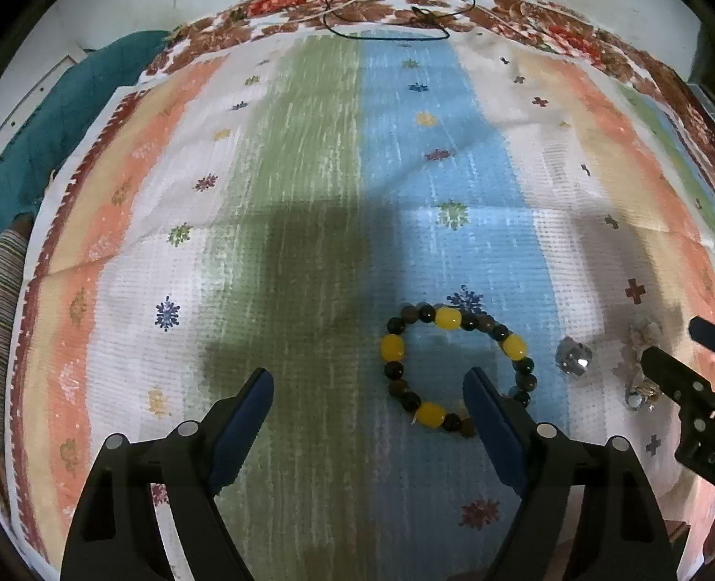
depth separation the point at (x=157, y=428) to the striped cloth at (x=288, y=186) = 6.0 cm.
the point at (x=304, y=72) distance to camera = 25.6 cm.
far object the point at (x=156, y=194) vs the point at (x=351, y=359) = The point at (x=156, y=194).
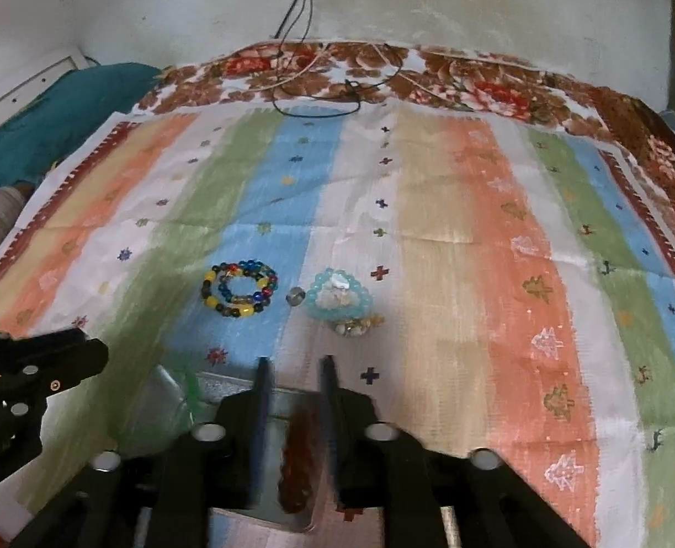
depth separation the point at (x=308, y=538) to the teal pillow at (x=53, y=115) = 37.3 cm.
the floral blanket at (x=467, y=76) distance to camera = 69.1 cm.
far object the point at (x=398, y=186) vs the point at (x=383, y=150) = The point at (x=383, y=150).
